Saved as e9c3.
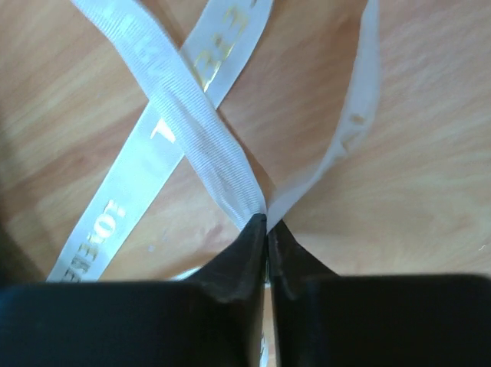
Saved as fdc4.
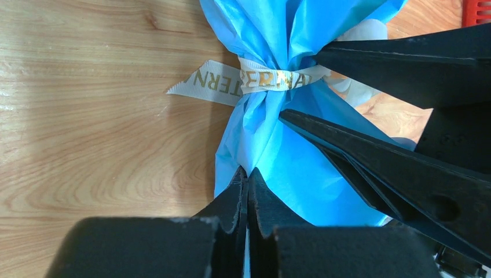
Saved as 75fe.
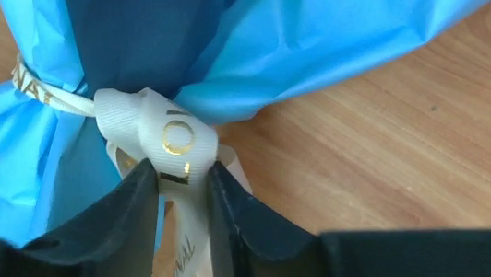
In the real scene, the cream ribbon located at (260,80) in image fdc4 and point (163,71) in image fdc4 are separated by 6 centimetres, point to point.
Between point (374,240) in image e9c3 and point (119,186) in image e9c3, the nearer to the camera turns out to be point (374,240) in image e9c3.
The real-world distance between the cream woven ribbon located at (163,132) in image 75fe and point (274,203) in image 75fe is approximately 9 centimetres.
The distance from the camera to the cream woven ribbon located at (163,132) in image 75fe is 13 centimetres.
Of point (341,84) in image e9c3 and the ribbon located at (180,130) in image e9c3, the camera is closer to point (341,84) in image e9c3.
